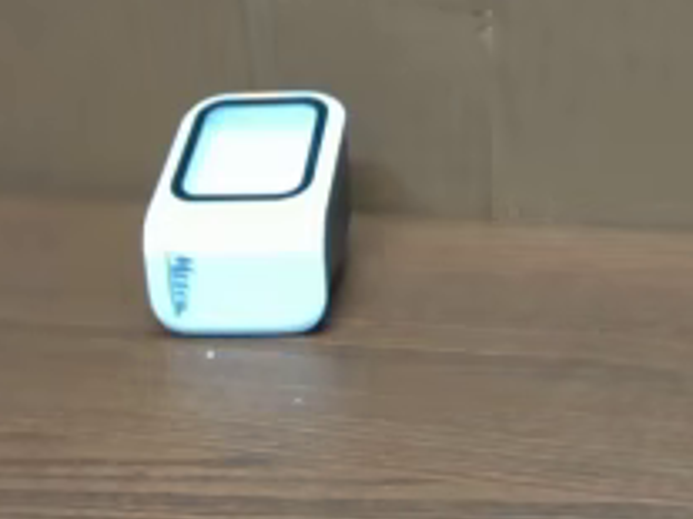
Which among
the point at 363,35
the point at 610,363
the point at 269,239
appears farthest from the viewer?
the point at 363,35

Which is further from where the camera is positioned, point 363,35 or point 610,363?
point 363,35

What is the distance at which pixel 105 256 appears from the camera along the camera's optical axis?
65.8cm

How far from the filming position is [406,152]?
0.658m

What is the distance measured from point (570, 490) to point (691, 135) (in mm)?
262

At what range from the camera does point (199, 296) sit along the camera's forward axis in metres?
0.540

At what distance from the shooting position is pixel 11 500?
0.444 meters

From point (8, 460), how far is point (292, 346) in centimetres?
13.7

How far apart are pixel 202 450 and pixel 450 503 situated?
111 millimetres

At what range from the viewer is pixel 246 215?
1.739 feet

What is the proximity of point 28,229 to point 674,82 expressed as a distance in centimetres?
40.6

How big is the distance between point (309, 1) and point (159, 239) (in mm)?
187

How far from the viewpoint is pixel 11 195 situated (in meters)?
0.771

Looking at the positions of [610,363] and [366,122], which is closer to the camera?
[610,363]

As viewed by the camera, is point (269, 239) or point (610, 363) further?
point (269, 239)

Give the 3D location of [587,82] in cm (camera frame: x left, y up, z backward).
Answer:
(-13.6, 10.0, -59.7)

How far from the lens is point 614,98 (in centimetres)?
59.5

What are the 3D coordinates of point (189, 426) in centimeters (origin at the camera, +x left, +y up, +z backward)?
(6.5, -7.2, -47.8)

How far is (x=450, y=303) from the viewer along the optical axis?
1.833 feet

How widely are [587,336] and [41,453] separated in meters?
0.249

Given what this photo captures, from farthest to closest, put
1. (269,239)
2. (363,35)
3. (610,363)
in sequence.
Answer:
(363,35)
(269,239)
(610,363)

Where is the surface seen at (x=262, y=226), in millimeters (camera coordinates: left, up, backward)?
(38, 16, -525)

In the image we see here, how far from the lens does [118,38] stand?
69.9 centimetres
